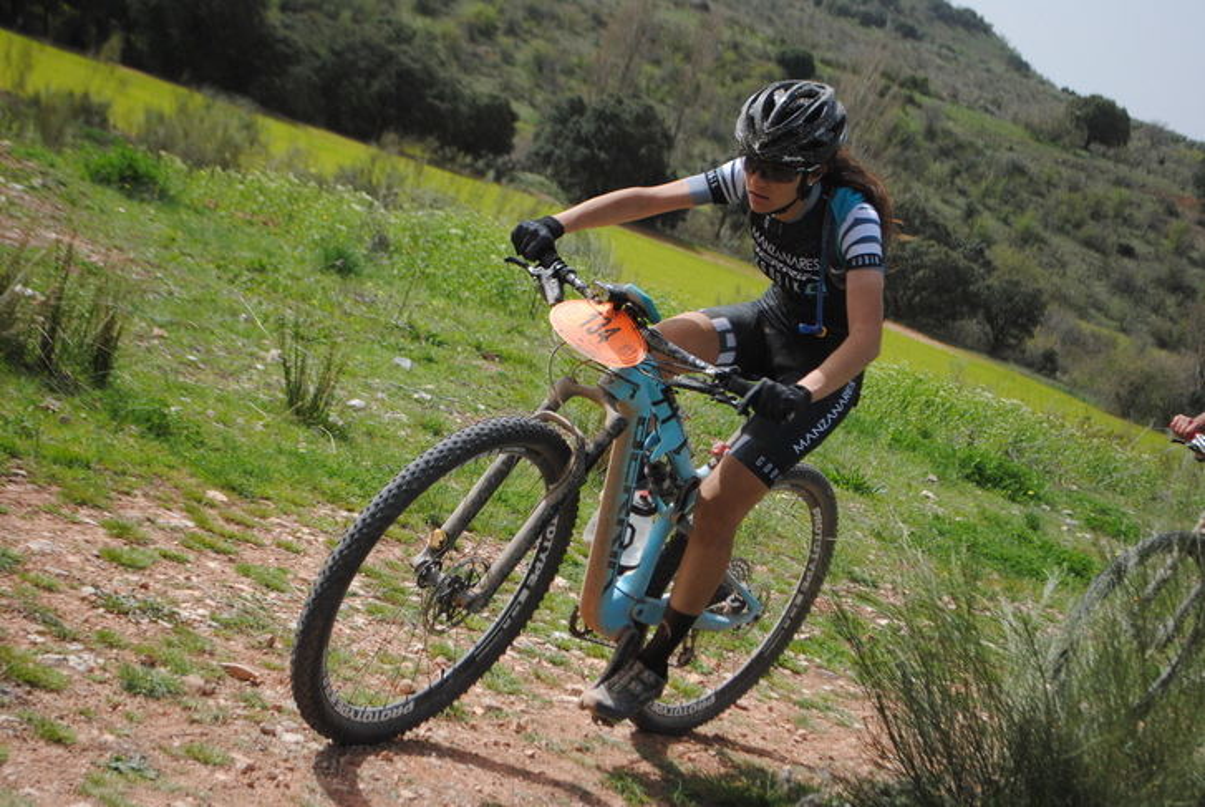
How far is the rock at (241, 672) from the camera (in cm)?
368.0
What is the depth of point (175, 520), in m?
4.793
